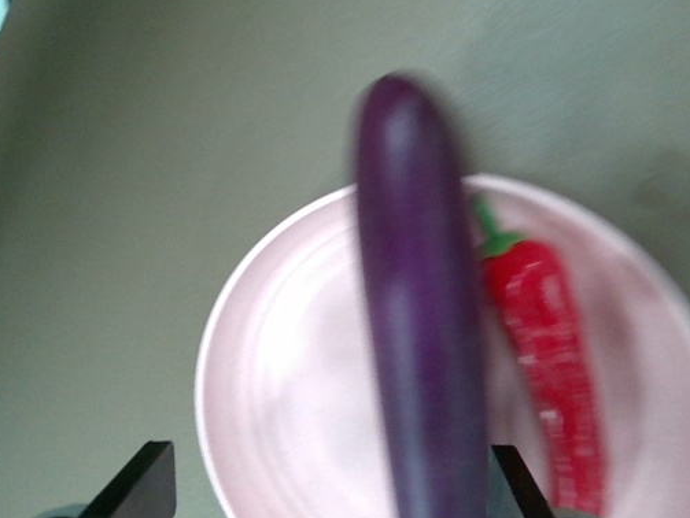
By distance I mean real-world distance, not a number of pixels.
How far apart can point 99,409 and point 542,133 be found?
0.25 m

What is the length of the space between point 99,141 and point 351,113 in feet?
0.41

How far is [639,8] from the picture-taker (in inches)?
7.01

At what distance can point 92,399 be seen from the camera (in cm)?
27.6

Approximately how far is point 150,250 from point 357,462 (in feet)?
0.44

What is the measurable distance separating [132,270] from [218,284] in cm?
4.6

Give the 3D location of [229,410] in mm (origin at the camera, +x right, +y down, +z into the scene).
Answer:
(-49, 65, 231)

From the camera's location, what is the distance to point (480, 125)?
0.657ft

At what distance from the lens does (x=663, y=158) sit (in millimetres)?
183

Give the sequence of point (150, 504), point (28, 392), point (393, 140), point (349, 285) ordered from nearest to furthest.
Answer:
point (150, 504)
point (393, 140)
point (349, 285)
point (28, 392)

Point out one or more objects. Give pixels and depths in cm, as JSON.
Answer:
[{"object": "eggplant", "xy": [421, 372], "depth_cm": 16.9}, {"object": "chili", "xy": [549, 365], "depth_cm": 18.4}, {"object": "pink plate", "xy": [281, 399], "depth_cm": 23.4}]

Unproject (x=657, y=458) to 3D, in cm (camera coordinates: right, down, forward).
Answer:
(11.5, 7.3, 18.9)

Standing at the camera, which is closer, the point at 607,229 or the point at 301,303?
the point at 607,229

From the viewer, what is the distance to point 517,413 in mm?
206

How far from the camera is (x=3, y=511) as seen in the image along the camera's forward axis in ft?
1.01

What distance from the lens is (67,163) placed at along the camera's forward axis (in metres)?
0.26

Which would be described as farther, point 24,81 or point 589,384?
point 24,81

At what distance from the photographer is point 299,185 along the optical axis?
8.88 inches
